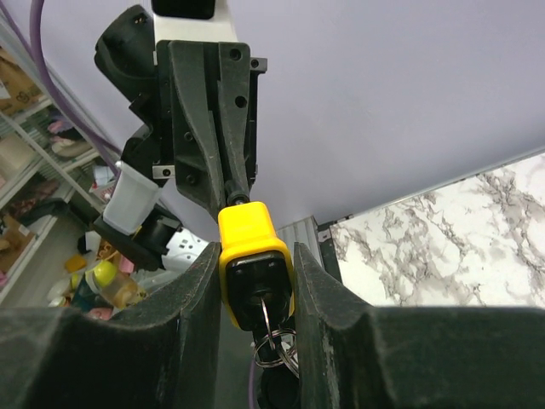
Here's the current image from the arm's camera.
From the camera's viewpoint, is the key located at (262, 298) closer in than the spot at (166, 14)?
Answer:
Yep
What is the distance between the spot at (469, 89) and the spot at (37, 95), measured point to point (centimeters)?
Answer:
Estimated: 218 cm.
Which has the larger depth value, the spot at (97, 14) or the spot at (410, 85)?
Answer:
The spot at (410, 85) is further.
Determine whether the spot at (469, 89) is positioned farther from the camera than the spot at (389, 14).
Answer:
Yep
